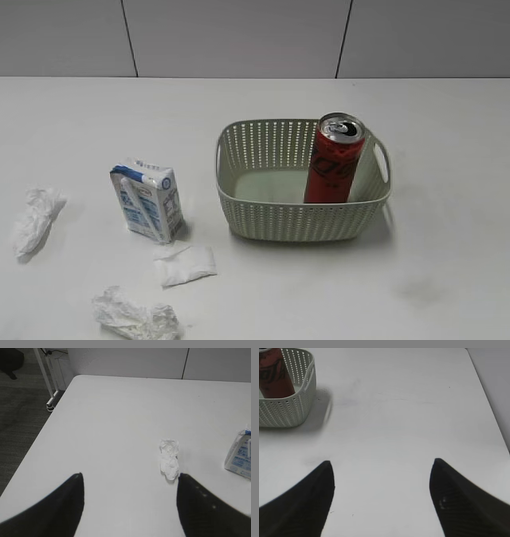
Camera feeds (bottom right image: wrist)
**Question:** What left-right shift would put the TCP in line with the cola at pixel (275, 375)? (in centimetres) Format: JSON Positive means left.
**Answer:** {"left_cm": 17.5}

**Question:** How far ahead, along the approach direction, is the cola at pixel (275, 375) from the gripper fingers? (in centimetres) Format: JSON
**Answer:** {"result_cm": 23.7}

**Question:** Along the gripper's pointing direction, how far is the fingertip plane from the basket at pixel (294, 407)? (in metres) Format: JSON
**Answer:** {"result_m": 0.224}

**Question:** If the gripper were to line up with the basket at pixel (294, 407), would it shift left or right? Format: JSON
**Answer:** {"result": "left"}

